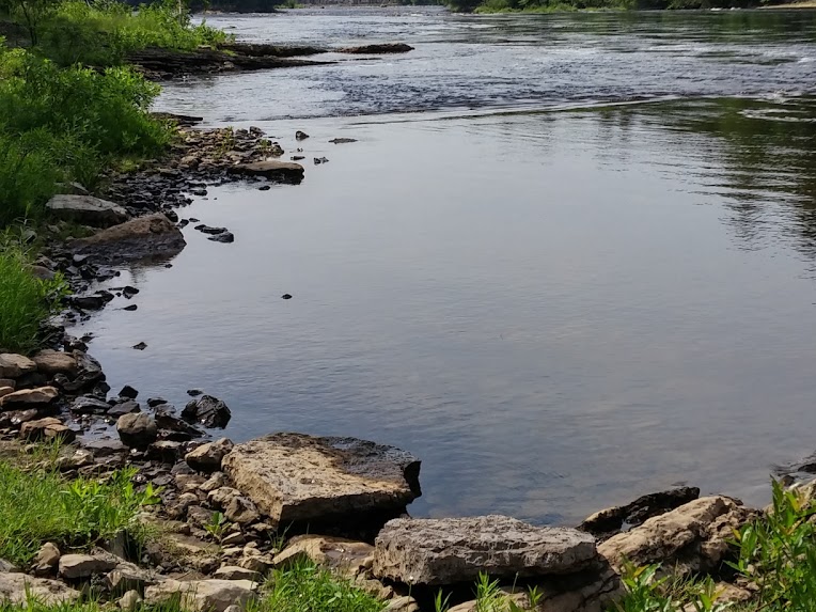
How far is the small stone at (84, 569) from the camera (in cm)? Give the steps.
Endpoints: (57, 565), (119, 560)
True span ≈ 32.5 cm
Apparent span = sqrt((119 - 57)^2 + (565 - 560)^2) = 62 px
Focal length ≈ 1130 px
Depth = focal length * true span / apparent span = 1130 * 32.5 / 62 = 592.3 cm
